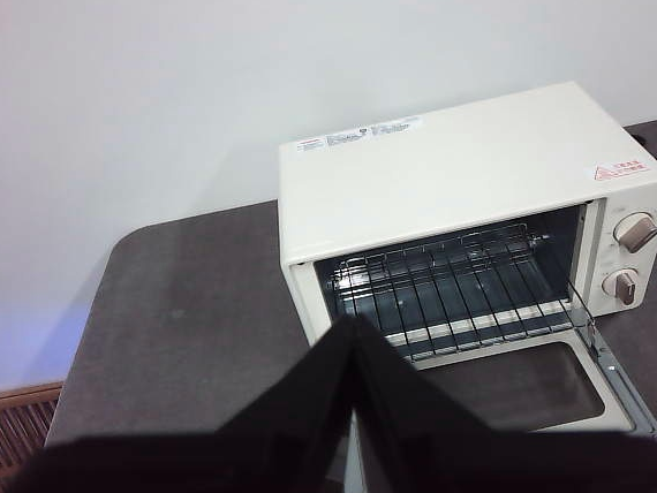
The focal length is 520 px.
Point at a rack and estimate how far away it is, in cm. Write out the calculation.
Pixel: (473, 289)
Endpoints: (349, 315), (547, 275)
Apparent span = √((547 − 349)² + (315 − 275)²) = 202 px
Physical span ≈ 24.0 cm
Distance from the camera = focal length × physical span ÷ apparent span = 520 × 24.0 ÷ 202 = 61.8 cm
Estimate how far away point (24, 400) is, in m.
1.17
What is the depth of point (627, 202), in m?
0.47
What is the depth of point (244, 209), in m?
0.90
